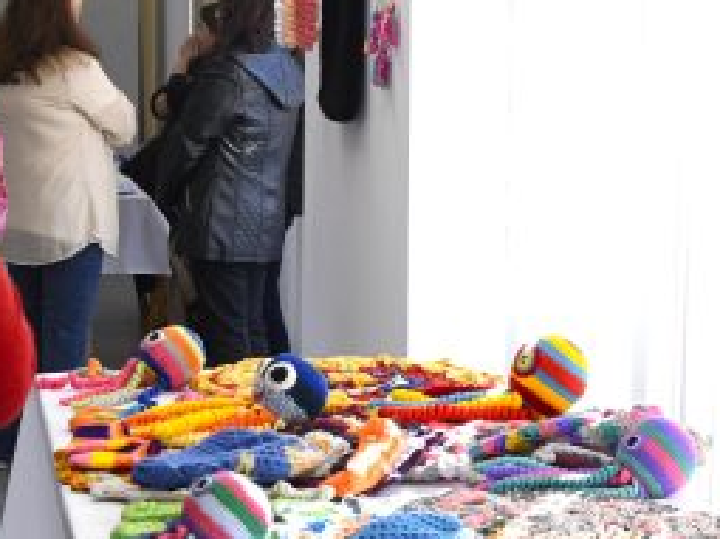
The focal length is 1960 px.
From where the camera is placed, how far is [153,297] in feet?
23.6

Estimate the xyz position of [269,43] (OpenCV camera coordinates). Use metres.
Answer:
(-0.26, -0.65, 5.61)

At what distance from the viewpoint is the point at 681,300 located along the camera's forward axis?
9.88 feet

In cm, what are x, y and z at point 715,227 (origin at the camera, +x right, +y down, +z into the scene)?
(51, -6, 287)

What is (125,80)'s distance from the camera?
432 inches

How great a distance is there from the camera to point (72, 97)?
5274 mm

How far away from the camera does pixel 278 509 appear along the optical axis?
205 centimetres

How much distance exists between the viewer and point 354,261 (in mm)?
4424

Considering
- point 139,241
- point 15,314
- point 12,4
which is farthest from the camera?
point 139,241

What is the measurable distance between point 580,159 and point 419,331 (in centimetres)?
67

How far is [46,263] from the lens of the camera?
17.1 feet

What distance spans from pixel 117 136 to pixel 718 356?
288 centimetres

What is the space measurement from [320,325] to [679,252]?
1904 mm

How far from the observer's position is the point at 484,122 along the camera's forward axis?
3.96 m

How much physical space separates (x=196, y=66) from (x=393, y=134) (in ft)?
5.60

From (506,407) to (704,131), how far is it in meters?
0.64

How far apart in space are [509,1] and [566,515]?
210 centimetres

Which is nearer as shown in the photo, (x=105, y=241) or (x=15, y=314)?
(x=15, y=314)

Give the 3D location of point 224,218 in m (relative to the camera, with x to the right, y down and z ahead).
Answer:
(-0.38, -0.14, 5.47)

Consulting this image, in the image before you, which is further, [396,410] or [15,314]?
[396,410]

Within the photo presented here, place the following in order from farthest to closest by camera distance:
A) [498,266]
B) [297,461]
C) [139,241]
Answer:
[139,241] → [498,266] → [297,461]

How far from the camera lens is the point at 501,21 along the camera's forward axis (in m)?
3.96
